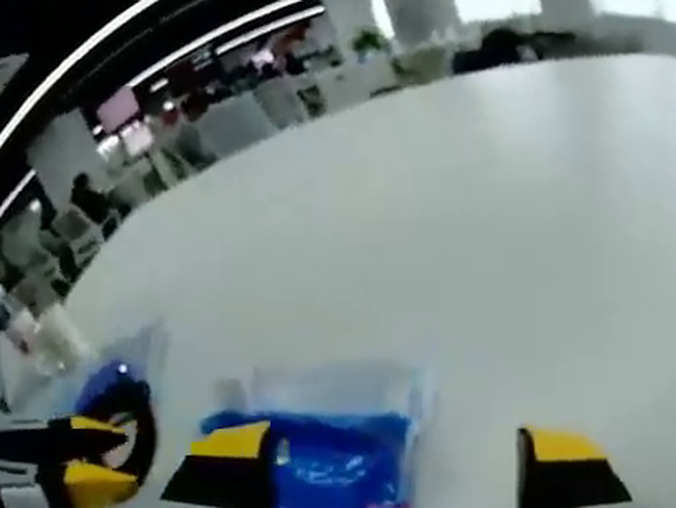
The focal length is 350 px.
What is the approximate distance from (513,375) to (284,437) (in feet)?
0.470

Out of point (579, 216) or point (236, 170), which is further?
point (236, 170)

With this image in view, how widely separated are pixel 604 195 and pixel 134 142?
12.610ft

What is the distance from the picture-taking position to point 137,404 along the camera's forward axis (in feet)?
0.897

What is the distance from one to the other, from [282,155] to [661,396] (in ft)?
2.695

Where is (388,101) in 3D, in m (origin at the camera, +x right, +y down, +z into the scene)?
(0.134, -0.449, 0.951)

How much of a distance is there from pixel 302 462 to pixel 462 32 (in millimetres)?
4720

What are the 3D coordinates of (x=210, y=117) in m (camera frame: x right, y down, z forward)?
(-0.875, -0.903, 2.107)

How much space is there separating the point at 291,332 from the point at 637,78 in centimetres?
105.2

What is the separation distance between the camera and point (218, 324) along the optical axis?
348 mm

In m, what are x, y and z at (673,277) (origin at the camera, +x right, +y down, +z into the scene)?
(0.255, 0.014, 0.176)

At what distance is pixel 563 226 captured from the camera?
10.73 inches

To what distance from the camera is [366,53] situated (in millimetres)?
3034

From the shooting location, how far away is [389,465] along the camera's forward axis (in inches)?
5.83

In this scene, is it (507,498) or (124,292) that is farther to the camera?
(124,292)

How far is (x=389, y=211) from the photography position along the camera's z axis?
1.315 ft

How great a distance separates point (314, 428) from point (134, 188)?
12.609 feet

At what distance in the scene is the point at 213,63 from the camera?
283.2cm

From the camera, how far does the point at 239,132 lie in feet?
7.046

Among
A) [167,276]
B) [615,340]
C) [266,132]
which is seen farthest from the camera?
[266,132]

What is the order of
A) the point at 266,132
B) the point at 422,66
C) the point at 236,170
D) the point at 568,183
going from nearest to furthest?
the point at 568,183
the point at 236,170
the point at 266,132
the point at 422,66

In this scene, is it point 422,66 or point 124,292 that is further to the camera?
point 422,66

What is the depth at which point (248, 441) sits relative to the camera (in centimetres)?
9.2
